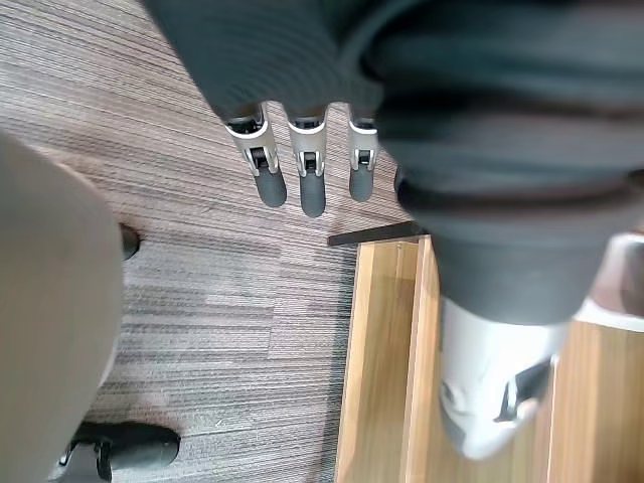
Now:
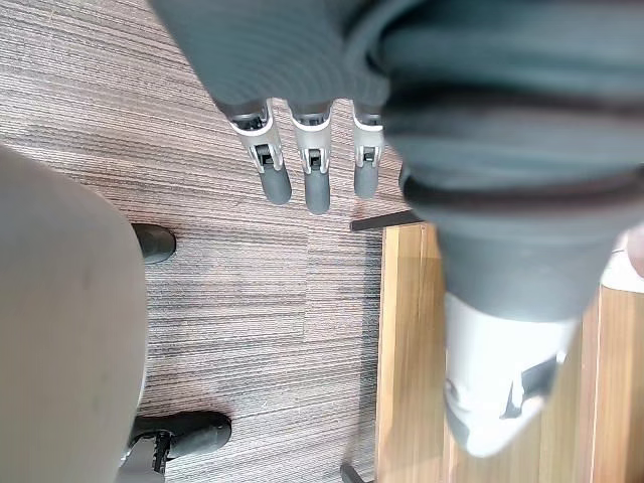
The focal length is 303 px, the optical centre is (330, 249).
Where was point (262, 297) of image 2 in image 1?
[226, 308]
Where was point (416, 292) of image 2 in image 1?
[387, 313]
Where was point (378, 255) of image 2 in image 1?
[354, 272]
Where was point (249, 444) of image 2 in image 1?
[197, 465]
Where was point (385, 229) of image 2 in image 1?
[360, 246]
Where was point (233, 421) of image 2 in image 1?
[183, 438]
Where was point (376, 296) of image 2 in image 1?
[349, 315]
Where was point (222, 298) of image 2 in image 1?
[183, 306]
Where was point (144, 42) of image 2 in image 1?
[127, 45]
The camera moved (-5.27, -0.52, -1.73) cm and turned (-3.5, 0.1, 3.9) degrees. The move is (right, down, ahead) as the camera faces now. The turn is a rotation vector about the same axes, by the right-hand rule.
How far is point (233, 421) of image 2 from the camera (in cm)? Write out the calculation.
Match in image 1: (183, 438)
Lens distortion: small
With the camera's turn undone = (183, 438) rotated by (3.5, -0.1, -3.9) degrees = (200, 422)
Disparity in x = 200 - 233 = -33 px
Pixels from centre = 200 - 330 = -130 px
Depth = (focal length · move right - pixels from centre · move ahead) / disparity = (303 · (-5.27) - (-130) · (-1.73)) / (-33) = (-1596.81 - 224.9) / (-33) = -1821.71 / (-33) = 55.2 cm
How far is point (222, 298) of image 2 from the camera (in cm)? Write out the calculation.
Match in image 1: (183, 306)
Lens distortion: small
With the camera's turn undone = (183, 306) rotated by (3.5, -0.1, -3.9) degrees = (187, 297)
Disparity in x = 187 - 222 = -35 px
Pixels from centre = 187 - 330 = -143 px
Depth = (focal length · move right - pixels from centre · move ahead) / disparity = (303 · (-5.27) - (-143) · (-1.73)) / (-35) = (-1596.81 - 247.39) / (-35) = -1844.2 / (-35) = 52.7 cm
